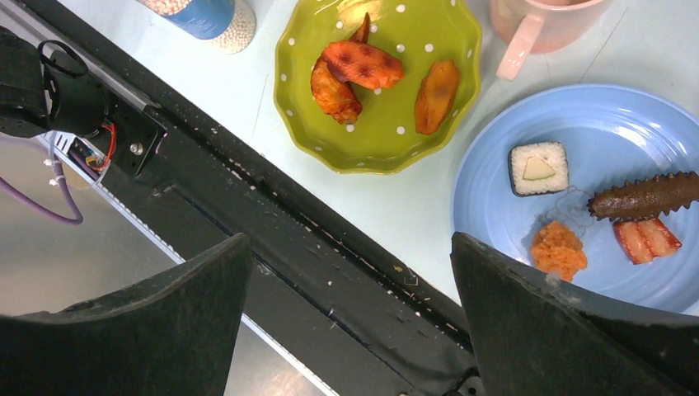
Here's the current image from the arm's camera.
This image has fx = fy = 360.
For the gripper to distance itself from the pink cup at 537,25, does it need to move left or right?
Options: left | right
left
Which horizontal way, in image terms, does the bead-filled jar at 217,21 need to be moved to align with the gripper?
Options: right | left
right
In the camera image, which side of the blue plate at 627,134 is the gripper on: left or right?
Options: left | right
left
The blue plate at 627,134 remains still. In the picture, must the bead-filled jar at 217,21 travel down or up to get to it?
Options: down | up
down
